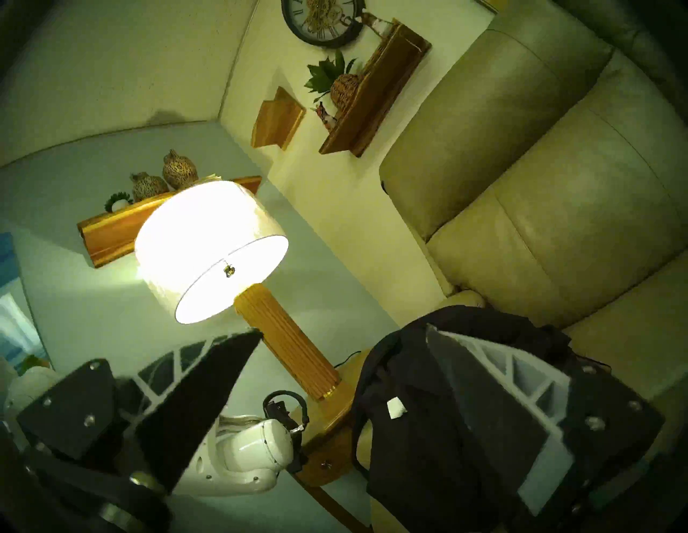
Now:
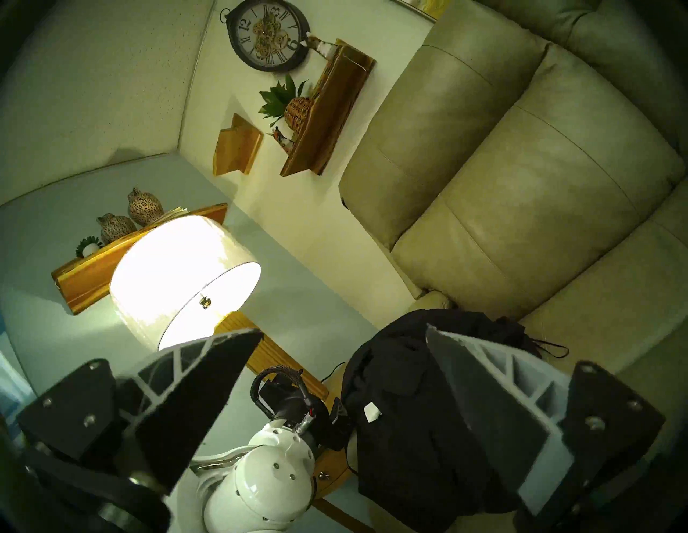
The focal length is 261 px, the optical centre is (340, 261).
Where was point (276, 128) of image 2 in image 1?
[320, 104]
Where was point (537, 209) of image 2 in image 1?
[595, 214]
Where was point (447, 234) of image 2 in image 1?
[493, 230]
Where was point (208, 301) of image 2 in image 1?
[231, 270]
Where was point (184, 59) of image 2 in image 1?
[233, 27]
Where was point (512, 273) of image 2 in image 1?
[559, 280]
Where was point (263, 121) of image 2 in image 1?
[307, 96]
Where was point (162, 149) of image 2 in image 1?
[202, 116]
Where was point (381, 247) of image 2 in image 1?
[417, 238]
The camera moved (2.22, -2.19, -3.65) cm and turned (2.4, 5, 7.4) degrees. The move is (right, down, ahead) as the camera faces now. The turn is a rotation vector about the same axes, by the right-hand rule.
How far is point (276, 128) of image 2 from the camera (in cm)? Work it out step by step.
In image 1: (320, 104)
Lens distortion: small
Corrected for the turn = (320, 104) rotated by (-2.4, -5, -7.4) degrees = (278, 122)
Parallax in y = 122 - 128 = -6 px, too small to triangulate
Depth by eye ~ 122.7 cm
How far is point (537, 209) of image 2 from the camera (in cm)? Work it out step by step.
In image 1: (595, 214)
Lens distortion: too large to triangulate
Depth by eye ~ 47.6 cm
